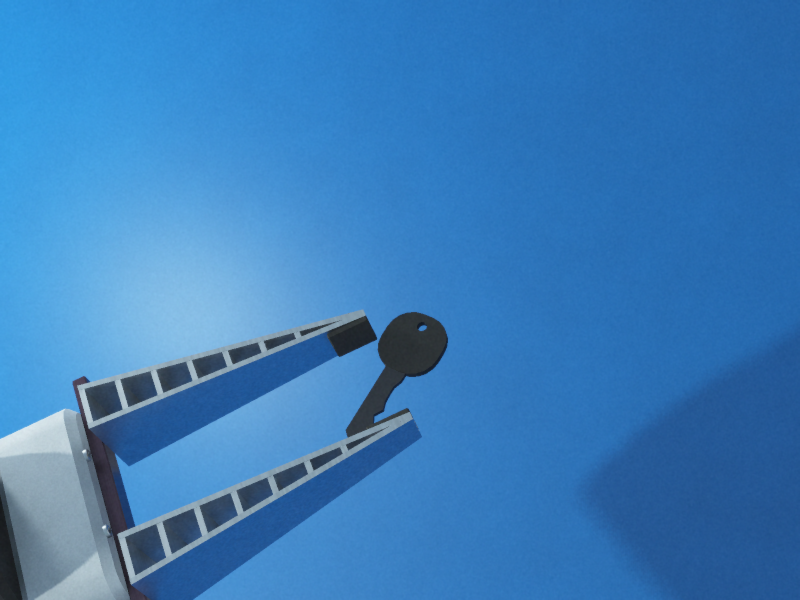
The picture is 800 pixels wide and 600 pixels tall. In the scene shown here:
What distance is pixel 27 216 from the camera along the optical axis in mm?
964

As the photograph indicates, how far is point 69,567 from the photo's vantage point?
0.439 meters

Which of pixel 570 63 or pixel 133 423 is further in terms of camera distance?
pixel 570 63

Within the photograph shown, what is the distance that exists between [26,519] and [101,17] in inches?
25.73

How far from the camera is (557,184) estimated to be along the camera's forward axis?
0.809m

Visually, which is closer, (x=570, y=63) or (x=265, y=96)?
(x=570, y=63)

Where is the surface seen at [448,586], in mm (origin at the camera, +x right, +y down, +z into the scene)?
(30, 174, 738)

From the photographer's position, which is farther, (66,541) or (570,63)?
(570,63)

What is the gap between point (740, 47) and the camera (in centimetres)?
79.8

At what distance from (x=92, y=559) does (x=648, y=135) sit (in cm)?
49.6

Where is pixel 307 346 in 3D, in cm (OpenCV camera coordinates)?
(-3.6, 1.8, 47.6)

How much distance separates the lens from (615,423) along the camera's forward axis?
0.738 m

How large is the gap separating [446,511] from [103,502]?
33.1cm

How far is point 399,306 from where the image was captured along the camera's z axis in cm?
81.8

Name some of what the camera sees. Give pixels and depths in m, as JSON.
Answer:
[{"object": "key", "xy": [401, 361], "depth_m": 0.468}]

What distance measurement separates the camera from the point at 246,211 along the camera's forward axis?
891 mm

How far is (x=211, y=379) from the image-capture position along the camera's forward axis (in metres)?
0.469

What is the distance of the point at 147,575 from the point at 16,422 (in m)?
0.506
